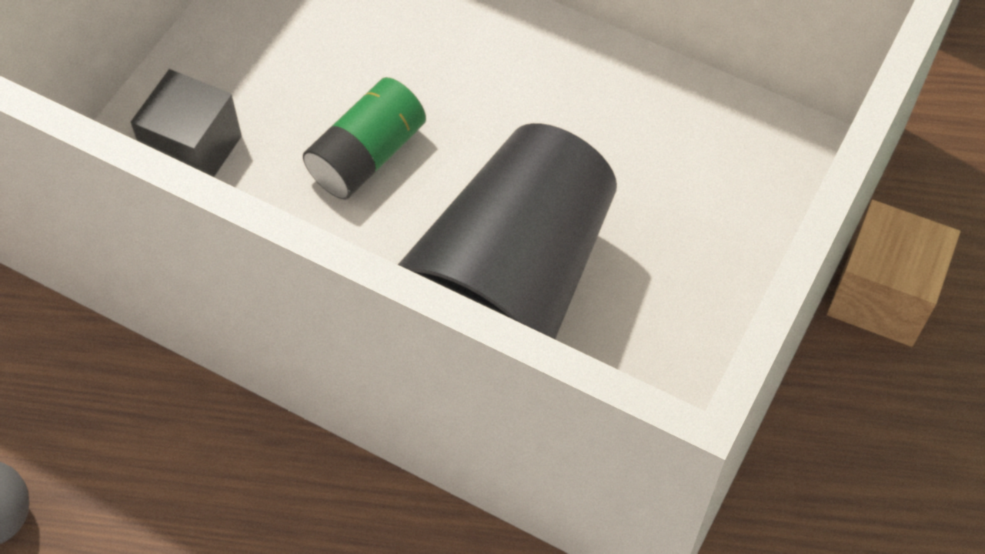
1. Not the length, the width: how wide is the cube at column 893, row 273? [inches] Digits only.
1.8
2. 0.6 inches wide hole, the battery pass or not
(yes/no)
No
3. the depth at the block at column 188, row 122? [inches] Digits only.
29.4
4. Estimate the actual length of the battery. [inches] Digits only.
2.7
